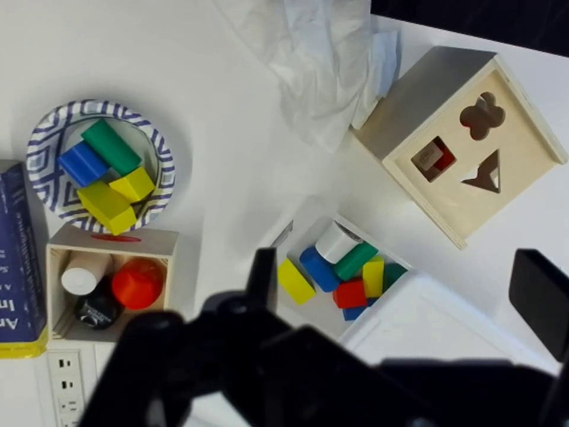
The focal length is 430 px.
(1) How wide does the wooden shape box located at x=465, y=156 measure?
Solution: ~15 cm.
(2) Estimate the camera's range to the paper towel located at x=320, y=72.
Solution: ~49 cm.
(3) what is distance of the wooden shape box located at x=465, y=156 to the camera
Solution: ~44 cm.
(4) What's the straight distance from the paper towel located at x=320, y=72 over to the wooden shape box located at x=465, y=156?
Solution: ~19 cm.
